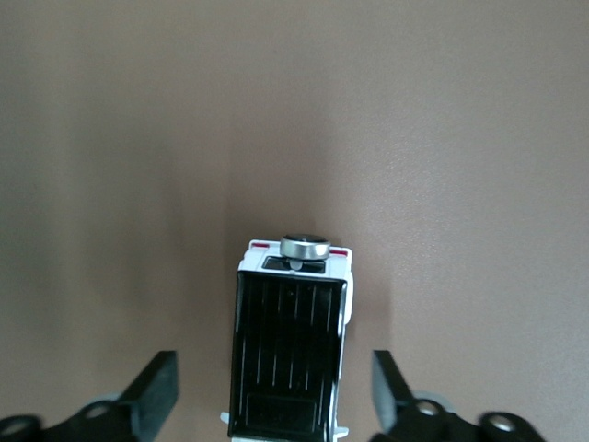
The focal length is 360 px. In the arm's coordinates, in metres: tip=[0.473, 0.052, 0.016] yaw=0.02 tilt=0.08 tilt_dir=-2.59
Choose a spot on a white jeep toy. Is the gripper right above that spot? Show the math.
White jeep toy: pixel (289, 355)
Going straight down, the gripper lands at: (275, 359)
Error right in the picture ≈ 0.010 m
Error up in the picture ≈ 0.016 m
Picture right, in the arm's axes = (cos(yaw), sin(yaw)) = (cos(0.02), sin(0.02)) = (1.000, 0.020)
Picture up, in the arm's axes = (-sin(yaw), cos(yaw)) = (-0.020, 1.000)
Move = error right × picture right + error up × picture up = 0.010 × (1.000, 0.020) + 0.016 × (-0.020, 1.000) = (0.010, 0.016) m
Target = tip + move = (0.473, 0.052) + (0.010, 0.016) = (0.483, 0.068) m
Length of the move = √(0.010² + 0.016²) = 0.019 m
Lined up (within 0.02 m)? 0.019 < 0.02, so yes
